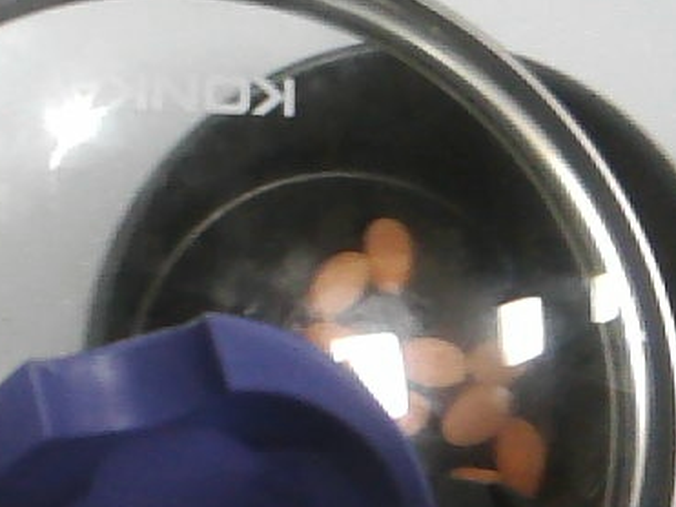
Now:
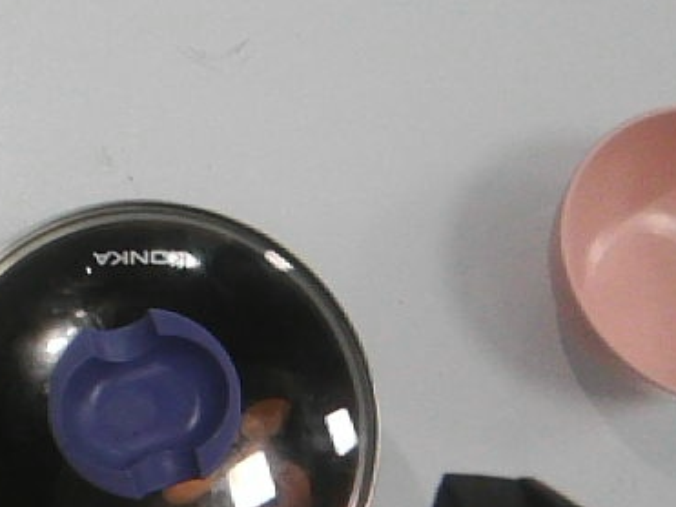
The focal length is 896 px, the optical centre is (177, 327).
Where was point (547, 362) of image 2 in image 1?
out of view
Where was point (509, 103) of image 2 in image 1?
out of view
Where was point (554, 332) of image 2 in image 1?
out of view
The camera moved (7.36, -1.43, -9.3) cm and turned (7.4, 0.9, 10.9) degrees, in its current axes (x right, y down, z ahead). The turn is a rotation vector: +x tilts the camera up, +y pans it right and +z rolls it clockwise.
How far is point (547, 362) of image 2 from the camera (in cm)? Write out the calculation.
Match in image 1: out of view, so can't triangulate
Estimated depth: about 42.3 cm
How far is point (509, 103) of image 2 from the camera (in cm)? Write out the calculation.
Match in image 1: out of view, so can't triangulate
Estimated depth: about 45.9 cm
